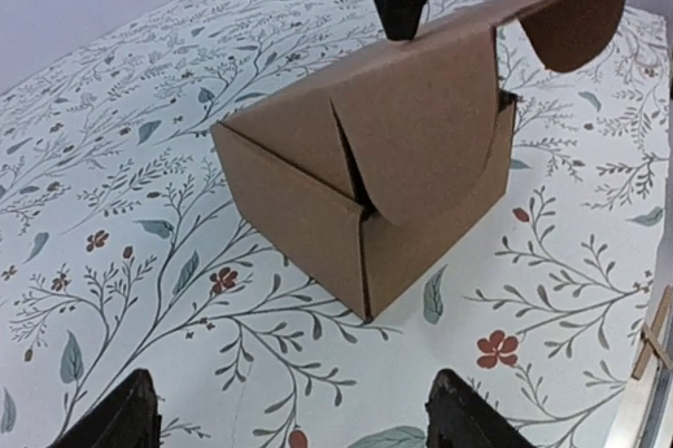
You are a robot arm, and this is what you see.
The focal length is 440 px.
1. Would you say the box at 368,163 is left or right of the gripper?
Relative to the gripper, the box at 368,163 is on the right.
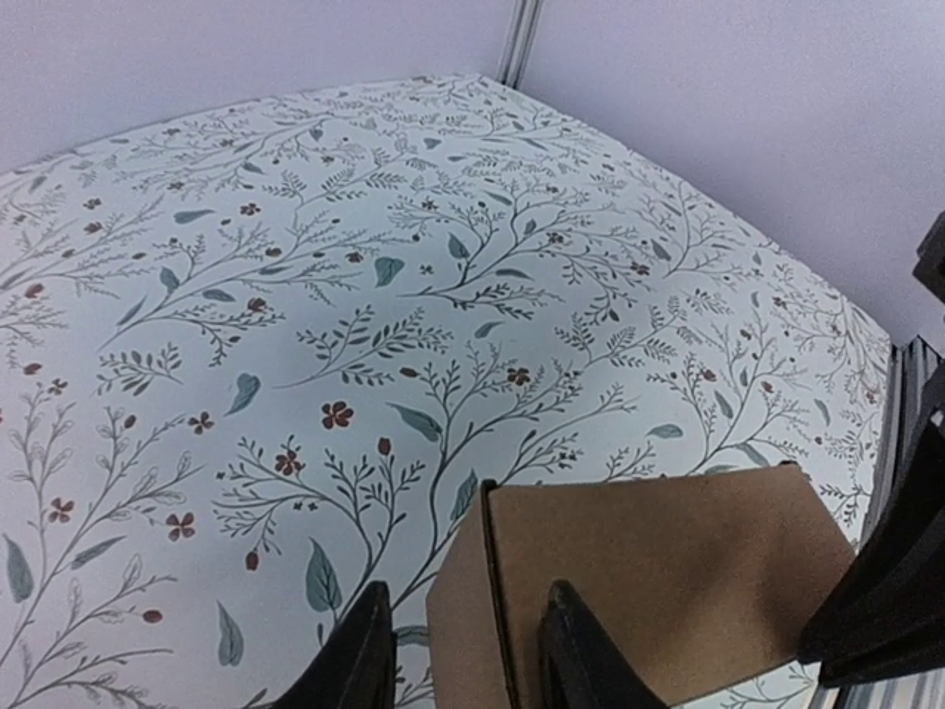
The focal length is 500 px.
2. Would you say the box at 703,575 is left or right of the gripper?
Relative to the gripper, the box at 703,575 is on the right.
